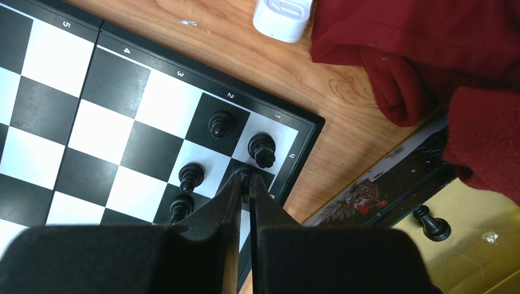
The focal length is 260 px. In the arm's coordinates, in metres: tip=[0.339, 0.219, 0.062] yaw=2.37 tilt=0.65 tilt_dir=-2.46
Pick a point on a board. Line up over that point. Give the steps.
Board: at (111, 101)
Where the gripper would land: (245, 167)
Error right in the picture: about -0.079 m
Error up in the picture: about 0.043 m
Picture right, in the arm's axes = (cos(yaw), sin(yaw)) = (cos(2.37), sin(2.37)) = (-0.717, 0.697)
Picture up, in the arm's axes = (-sin(yaw), cos(yaw)) = (-0.697, -0.717)
Move = error right * picture right + error up * picture up = -0.079 * (-0.717, 0.697) + 0.043 * (-0.697, -0.717) = (0.027, -0.086) m
New position = tip + move = (0.339, 0.219) + (0.027, -0.086) = (0.366, 0.133) m
Length of the move = sqrt(0.027^2 + (-0.086)^2) = 0.090 m
Lined up before the move (within 0.02 m)? 0.090 >= 0.02, so no
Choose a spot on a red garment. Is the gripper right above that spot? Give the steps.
Red garment: at (434, 48)
Where the gripper would land: (245, 167)
Error right in the picture: about 0.086 m
Error up in the picture: about 0.068 m
Picture right, in the arm's axes = (cos(yaw), sin(yaw)) = (cos(2.37), sin(2.37)) = (-0.717, 0.697)
Picture up, in the arm's axes = (-sin(yaw), cos(yaw)) = (-0.697, -0.717)
Move = error right * picture right + error up * picture up = 0.086 * (-0.717, 0.697) + 0.068 * (-0.697, -0.717) = (-0.109, 0.011) m
New position = tip + move = (0.339, 0.219) + (-0.109, 0.011) = (0.230, 0.230) m
Length of the move = sqrt((-0.109)^2 + 0.011^2) = 0.110 m
Lined up (within 0.02 m)? 0.110 >= 0.02, so no
